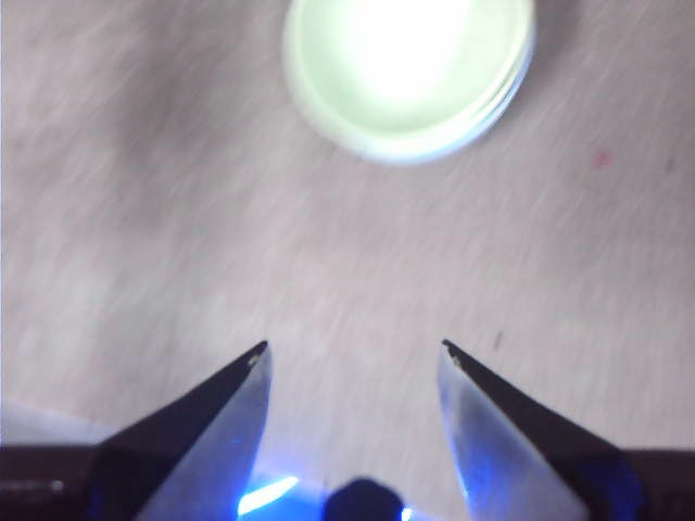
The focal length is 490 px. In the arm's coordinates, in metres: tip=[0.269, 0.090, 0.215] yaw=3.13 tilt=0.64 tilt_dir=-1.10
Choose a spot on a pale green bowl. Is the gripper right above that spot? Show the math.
Pale green bowl: at (392, 78)
Where the gripper would land: (454, 352)
Offset right in the image ≈ -0.035 m
Offset up in the image ≈ 0.193 m
Image right, in the arm's axes = (cos(yaw), sin(yaw)) = (cos(3.13), sin(3.13)) = (-1.000, 0.012)
Image up, in the arm's axes = (-sin(yaw), cos(yaw)) = (-0.012, -1.000)
Move = offset right · image right + offset up · image up = -0.035 · (-1.000, 0.012) + 0.193 · (-0.012, -1.000) = (0.033, -0.193) m
Target = tip + move = (0.269, 0.090) + (0.033, -0.193) = (0.302, -0.103) m
Distance to move = √(0.033² + (-0.193)²) = 0.196 m
Lined up (within 0.02 m)? 0.196 ≥ 0.02, so no
